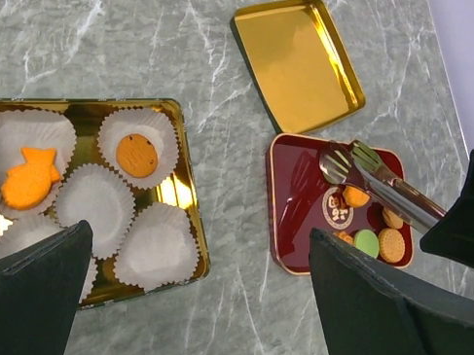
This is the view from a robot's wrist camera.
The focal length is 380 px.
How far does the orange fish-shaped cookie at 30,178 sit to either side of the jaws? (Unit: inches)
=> left by 5.8 in
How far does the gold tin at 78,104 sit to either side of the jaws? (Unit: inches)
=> left by 4.5 in
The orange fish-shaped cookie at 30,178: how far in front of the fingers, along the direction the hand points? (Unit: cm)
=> 12.4 cm
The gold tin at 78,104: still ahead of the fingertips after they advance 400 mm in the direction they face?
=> no
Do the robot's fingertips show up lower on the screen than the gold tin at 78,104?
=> yes
